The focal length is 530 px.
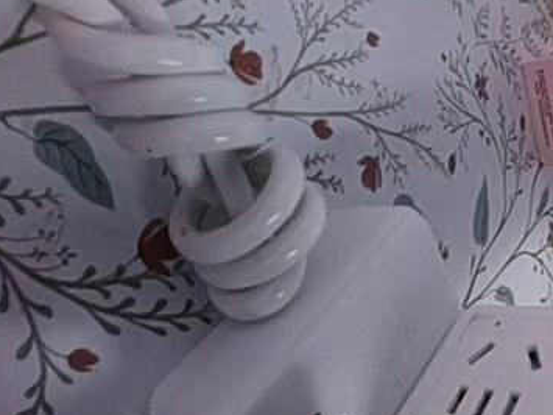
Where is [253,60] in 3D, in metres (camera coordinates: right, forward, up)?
(-0.007, 0.138, 0.039)

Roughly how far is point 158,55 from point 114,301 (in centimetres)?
5.2

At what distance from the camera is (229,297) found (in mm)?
107

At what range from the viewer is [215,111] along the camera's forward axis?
0.094 metres

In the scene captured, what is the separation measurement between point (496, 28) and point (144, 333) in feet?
0.746

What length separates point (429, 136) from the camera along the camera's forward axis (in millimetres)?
191

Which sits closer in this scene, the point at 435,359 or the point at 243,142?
the point at 243,142

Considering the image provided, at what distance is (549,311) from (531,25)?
235 mm

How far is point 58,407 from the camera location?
0.097 m

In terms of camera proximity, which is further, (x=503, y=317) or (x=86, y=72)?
(x=503, y=317)

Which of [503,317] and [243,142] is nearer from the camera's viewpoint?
[243,142]

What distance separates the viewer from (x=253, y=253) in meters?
0.103

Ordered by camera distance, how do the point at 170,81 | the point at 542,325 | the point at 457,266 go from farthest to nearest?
the point at 457,266 > the point at 542,325 > the point at 170,81

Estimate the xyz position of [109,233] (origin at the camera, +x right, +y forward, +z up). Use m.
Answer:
(-0.035, 0.109, -0.006)

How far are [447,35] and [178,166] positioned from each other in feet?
0.505

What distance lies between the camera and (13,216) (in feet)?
0.313

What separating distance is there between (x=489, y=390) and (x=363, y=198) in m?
0.076

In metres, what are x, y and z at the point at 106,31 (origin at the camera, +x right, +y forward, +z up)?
(-0.031, 0.089, 0.031)

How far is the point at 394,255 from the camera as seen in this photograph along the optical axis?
12.1 cm

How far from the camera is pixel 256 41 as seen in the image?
0.456ft

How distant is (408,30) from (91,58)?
0.137 meters

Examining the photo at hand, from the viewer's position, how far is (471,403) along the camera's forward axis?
0.341ft

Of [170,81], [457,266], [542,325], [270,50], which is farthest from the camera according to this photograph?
[457,266]
